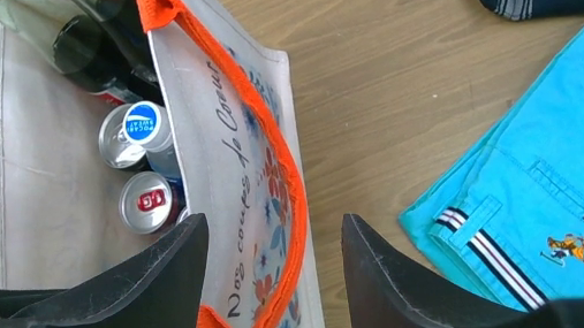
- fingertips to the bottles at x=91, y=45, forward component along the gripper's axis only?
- About 204 millimetres.
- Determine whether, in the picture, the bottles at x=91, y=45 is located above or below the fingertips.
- Above.
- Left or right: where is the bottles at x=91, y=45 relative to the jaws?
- Left.
